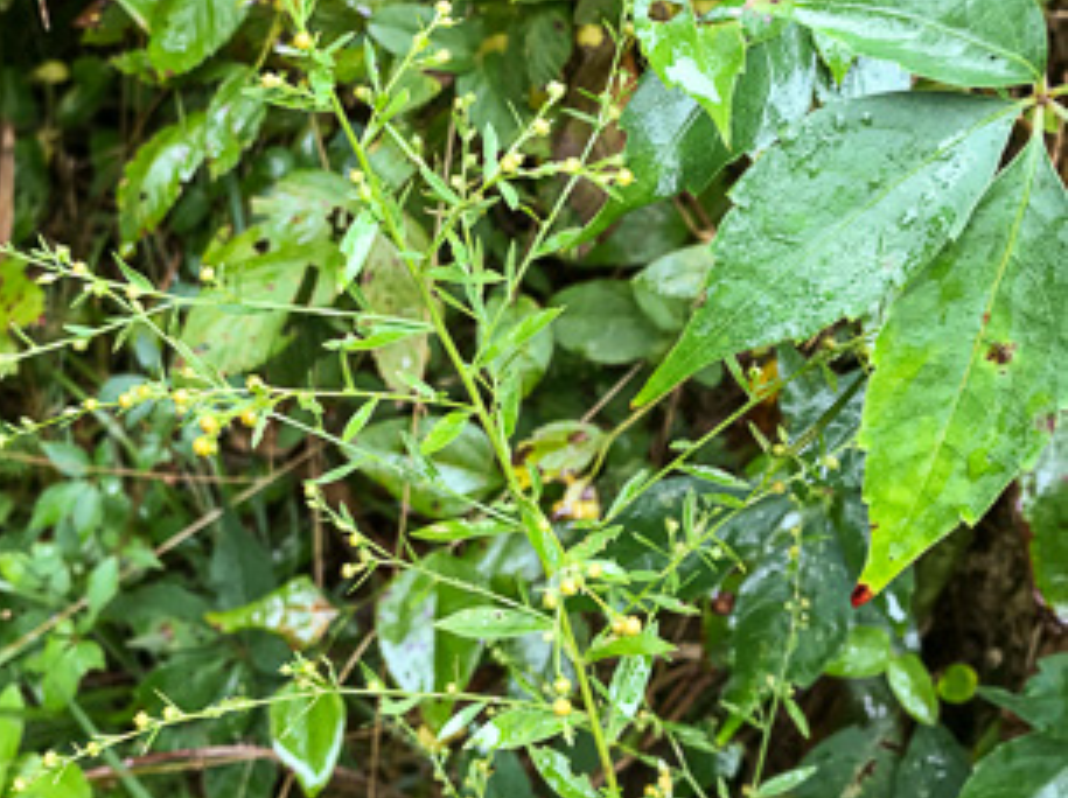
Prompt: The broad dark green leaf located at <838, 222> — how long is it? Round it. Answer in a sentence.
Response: It comes to about 0.11 meters.

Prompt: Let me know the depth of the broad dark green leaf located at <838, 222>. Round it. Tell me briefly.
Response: Somewhere near 0.43 meters.

